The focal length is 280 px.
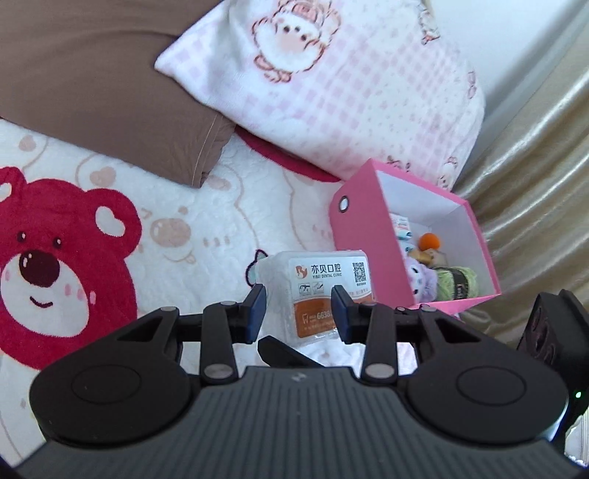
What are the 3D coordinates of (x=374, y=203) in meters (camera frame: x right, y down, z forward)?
(0.097, -0.028, 0.335)

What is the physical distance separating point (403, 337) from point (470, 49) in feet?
2.69

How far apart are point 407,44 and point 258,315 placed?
0.47 meters

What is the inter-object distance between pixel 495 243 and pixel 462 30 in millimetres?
611

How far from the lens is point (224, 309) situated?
0.316 ft

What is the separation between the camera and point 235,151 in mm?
394

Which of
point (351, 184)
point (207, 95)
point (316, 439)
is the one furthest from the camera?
point (351, 184)

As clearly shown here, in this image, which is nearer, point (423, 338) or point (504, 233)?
point (423, 338)

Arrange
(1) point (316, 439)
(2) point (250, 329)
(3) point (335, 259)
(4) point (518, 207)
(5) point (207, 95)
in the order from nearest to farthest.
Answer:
(1) point (316, 439)
(2) point (250, 329)
(3) point (335, 259)
(5) point (207, 95)
(4) point (518, 207)

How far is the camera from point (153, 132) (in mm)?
282

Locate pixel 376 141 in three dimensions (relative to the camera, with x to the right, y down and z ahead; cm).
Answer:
(13.6, -14.5, 44.1)

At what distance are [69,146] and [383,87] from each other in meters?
0.47

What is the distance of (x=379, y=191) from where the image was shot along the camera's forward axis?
1.088 feet

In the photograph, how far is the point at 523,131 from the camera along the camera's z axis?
536mm

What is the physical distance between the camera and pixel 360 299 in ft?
0.56

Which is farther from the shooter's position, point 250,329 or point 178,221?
point 178,221

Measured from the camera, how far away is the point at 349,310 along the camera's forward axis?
0.364 feet

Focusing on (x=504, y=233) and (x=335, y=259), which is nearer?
(x=335, y=259)

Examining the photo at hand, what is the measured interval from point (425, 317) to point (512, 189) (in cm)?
81.6

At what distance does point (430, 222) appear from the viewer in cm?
54.6

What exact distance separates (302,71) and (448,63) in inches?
13.46

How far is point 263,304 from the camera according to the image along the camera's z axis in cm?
13.2

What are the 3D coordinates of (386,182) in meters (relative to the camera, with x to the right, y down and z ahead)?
(0.137, -0.068, 0.405)
